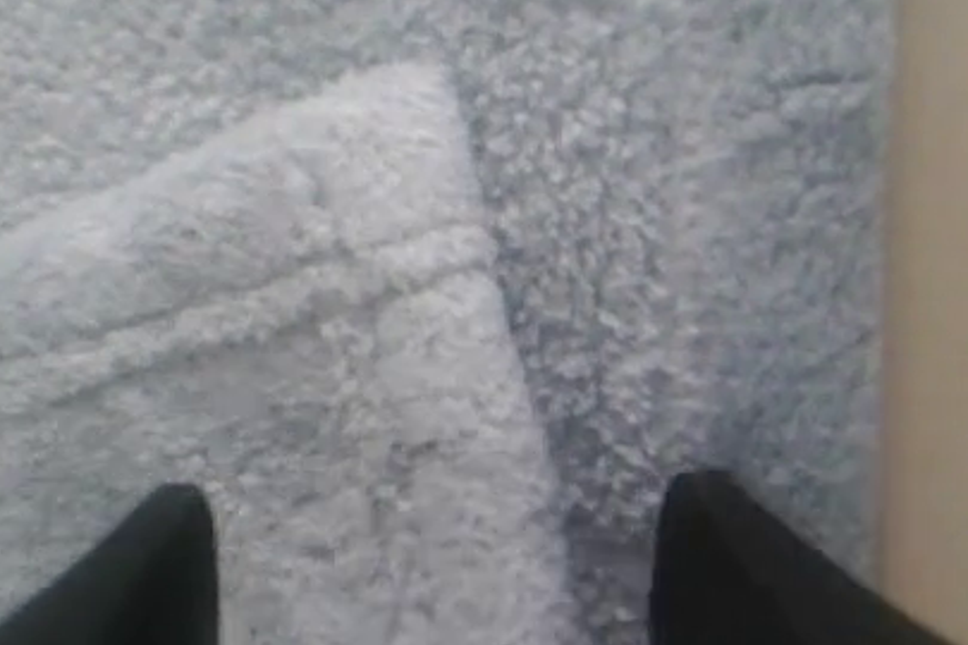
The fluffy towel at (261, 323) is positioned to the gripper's left.
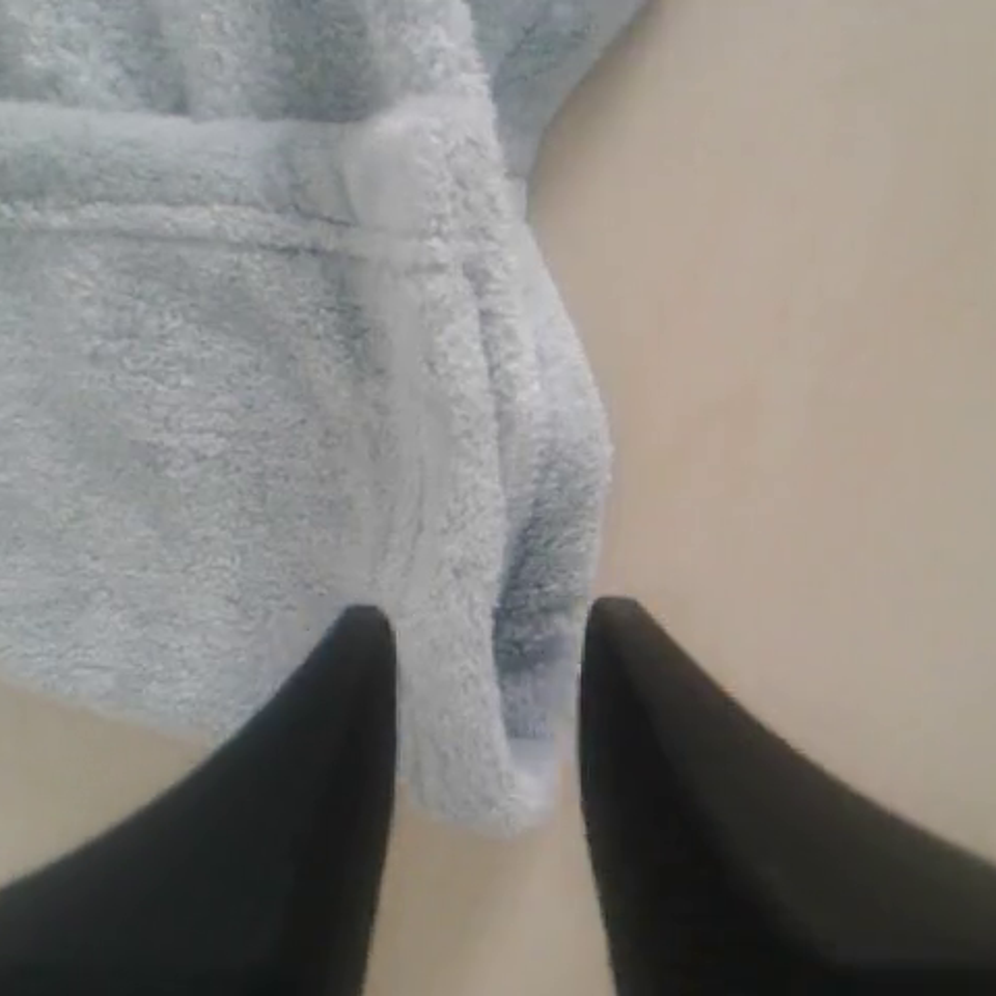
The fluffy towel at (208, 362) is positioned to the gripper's left.
